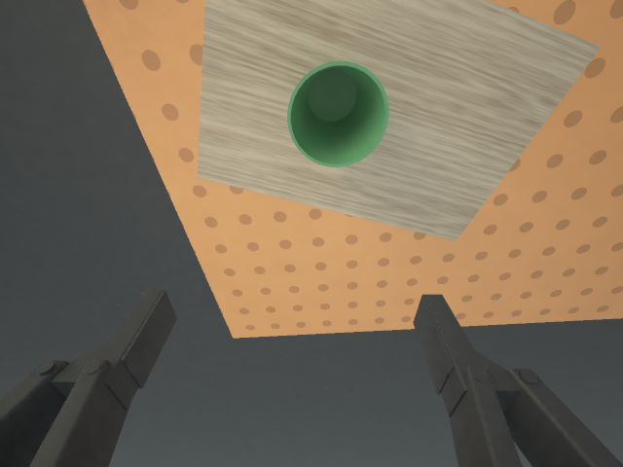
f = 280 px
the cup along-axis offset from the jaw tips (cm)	26.8
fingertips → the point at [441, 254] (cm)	40.5
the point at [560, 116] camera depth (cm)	33.7
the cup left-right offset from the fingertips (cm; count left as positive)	-3.5
